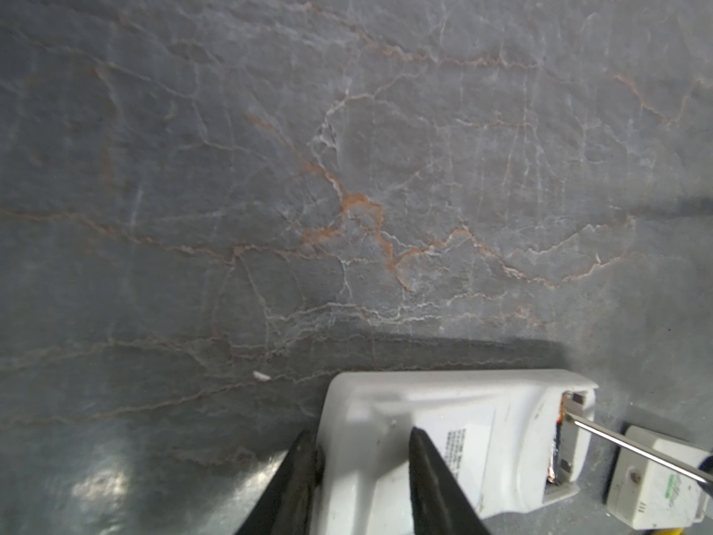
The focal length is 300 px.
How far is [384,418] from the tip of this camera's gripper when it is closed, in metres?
0.011

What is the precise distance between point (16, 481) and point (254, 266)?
7.2 centimetres

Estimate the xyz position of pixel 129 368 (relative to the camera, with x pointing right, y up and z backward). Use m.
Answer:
(-0.060, -0.025, -0.080)

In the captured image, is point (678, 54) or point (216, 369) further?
point (678, 54)

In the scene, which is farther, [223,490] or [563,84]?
[563,84]

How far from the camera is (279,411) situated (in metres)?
0.097

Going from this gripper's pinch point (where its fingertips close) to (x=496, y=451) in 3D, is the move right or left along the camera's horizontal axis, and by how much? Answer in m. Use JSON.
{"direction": "right", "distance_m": 0.054}

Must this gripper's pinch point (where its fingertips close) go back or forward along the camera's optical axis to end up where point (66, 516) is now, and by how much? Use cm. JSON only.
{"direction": "back", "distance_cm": 1.7}

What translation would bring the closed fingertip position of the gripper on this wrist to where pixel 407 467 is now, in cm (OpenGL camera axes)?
(1.5, -1.0, -0.5)

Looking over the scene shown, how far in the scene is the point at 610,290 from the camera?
17.3cm

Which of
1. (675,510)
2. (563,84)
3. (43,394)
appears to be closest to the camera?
(43,394)

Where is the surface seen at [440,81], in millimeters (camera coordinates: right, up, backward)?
(32, 66, -113)

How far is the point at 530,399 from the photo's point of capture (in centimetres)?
12.1

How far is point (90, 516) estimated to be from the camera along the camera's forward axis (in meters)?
0.079

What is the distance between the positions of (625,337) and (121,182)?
262mm

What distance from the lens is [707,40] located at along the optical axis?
0.197 metres

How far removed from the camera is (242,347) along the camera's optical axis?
0.091m

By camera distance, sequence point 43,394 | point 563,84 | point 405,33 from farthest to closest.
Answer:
point 563,84, point 405,33, point 43,394

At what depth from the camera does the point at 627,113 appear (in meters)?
0.166

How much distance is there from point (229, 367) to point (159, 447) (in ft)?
0.086

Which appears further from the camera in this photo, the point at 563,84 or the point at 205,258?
the point at 563,84

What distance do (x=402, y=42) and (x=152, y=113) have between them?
82mm

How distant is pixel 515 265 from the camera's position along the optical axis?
0.450ft

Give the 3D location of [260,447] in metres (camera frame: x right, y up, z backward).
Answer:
(-0.030, -0.054, -0.095)

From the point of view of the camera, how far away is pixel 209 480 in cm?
9.0

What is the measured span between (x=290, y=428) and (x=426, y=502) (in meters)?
0.048

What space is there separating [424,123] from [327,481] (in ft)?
0.387
